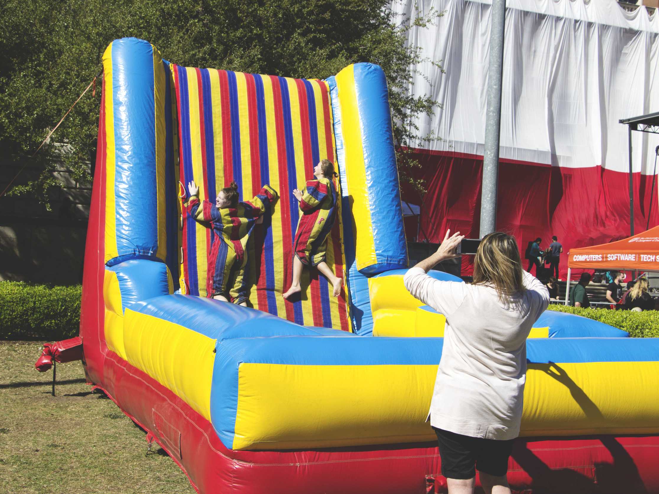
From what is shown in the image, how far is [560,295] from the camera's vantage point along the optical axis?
18.5m

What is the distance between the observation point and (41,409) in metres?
4.96

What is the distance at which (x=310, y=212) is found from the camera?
5.69 m

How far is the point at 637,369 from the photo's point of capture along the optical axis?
326 centimetres

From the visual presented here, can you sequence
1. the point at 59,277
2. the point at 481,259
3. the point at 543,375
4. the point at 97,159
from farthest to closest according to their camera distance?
the point at 59,277 > the point at 97,159 > the point at 543,375 > the point at 481,259

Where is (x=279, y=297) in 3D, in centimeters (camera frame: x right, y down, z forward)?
(-40, 40, 553)

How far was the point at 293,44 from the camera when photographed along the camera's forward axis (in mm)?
10503

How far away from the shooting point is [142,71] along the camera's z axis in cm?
554

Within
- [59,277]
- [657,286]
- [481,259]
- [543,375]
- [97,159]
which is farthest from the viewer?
[657,286]

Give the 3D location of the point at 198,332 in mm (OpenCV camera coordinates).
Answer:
(-638, 420, 3408)

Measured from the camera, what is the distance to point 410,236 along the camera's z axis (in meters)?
21.5

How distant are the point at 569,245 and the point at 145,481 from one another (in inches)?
859

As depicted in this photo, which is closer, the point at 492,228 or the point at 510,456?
the point at 510,456

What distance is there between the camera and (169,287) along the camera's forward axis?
15.5 feet

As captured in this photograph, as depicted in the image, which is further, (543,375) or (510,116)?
(510,116)

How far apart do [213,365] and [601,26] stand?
24.7 metres

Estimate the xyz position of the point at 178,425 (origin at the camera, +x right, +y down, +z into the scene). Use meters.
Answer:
(-0.74, 0.88, 3.42)

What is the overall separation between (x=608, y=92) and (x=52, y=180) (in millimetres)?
20524

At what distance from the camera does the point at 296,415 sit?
9.27 ft

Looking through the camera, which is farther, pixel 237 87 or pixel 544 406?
pixel 237 87

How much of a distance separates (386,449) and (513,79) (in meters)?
21.6

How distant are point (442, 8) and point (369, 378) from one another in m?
20.6

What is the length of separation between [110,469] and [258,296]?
2.06m
